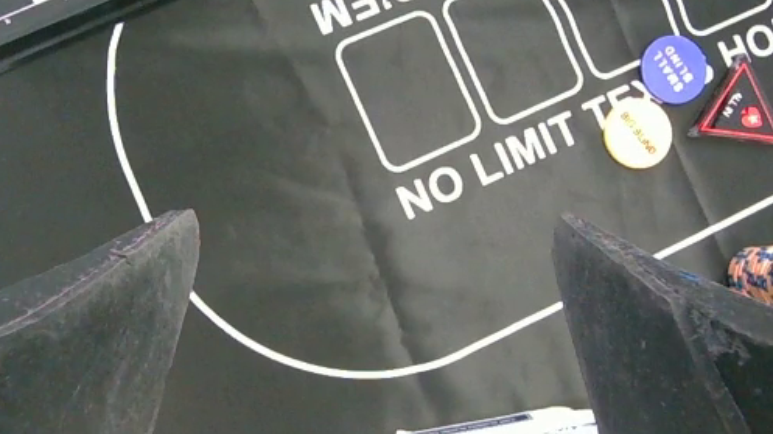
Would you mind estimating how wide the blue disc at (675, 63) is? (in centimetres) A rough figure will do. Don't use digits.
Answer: five centimetres
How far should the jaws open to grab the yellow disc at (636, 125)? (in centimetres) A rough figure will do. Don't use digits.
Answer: five centimetres
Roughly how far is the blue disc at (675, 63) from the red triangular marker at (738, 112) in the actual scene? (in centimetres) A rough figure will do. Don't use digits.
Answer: six centimetres
